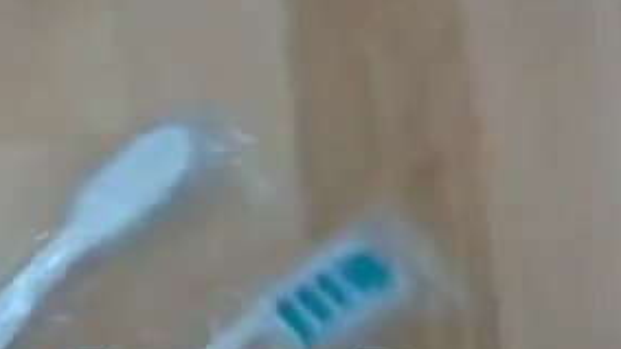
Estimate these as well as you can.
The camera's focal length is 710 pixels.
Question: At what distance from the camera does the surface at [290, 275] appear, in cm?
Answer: 17.5

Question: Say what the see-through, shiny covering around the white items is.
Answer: It looks like clear plastic wrapping.

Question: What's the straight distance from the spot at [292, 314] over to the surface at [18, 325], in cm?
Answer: 6.7

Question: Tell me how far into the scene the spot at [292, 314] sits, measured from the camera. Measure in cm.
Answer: 17.3

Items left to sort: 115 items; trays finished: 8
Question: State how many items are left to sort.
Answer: There are 115 items left to sort.

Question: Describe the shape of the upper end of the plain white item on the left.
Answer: rounded, elongated oval

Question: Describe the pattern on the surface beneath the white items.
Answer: lighter and darker wood-like bands

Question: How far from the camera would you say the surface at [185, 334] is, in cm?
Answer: 16.7

